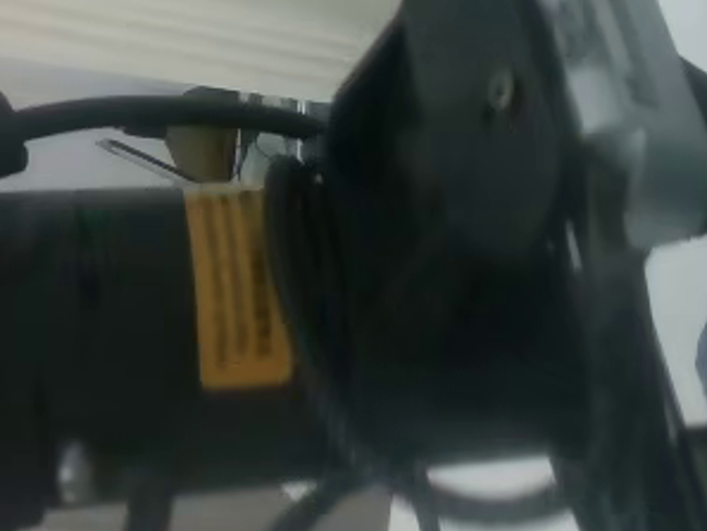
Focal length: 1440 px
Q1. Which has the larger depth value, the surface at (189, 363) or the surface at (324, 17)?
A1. the surface at (324, 17)

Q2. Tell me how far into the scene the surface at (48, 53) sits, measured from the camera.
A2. 951 millimetres

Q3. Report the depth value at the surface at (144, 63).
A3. 970 millimetres

